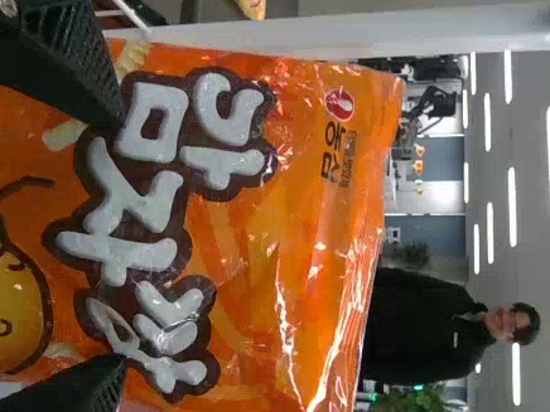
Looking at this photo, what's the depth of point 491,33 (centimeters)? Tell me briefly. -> Point 491,33 sits 21.1 cm from the camera.
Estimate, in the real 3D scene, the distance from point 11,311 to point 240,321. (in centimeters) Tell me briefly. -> The actual distance between point 11,311 and point 240,321 is close to 7.8 cm.
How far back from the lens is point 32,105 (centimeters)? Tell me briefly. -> Along the camera's viewing axis, point 32,105 is 18.4 cm out.
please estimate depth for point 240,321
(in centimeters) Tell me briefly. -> Point 240,321 lies at roughly 17.6 cm from the camera.
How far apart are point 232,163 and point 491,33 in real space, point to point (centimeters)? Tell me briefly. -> Going straight from point 232,163 to point 491,33 covers 12.7 cm.
